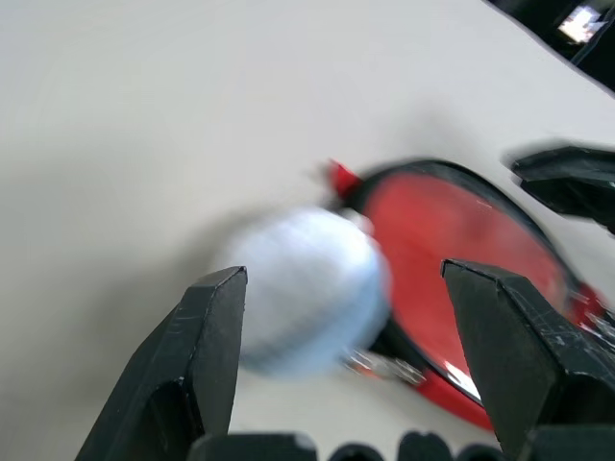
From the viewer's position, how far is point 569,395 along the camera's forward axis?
0.202 feet

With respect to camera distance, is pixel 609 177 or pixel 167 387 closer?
pixel 167 387

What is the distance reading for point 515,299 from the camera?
0.075m

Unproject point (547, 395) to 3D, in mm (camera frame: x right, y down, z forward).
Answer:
(41, 28, 63)

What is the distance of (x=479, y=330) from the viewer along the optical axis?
87 millimetres

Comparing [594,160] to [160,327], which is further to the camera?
[594,160]

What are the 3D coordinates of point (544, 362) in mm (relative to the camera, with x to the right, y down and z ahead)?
(41, 23, 64)

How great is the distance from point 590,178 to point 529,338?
0.522 feet

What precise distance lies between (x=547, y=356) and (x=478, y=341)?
0.078 feet

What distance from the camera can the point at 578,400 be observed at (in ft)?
0.202

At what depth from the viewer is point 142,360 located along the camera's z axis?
64mm

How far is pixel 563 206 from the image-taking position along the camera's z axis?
0.651 ft

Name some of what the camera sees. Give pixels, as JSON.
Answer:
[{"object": "case", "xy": [452, 251]}]

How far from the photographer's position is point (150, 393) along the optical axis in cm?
5.9

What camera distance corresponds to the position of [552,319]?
7.0 cm

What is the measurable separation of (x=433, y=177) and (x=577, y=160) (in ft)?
0.313

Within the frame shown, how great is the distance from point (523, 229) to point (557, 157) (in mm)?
104

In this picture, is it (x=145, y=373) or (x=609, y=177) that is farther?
(x=609, y=177)
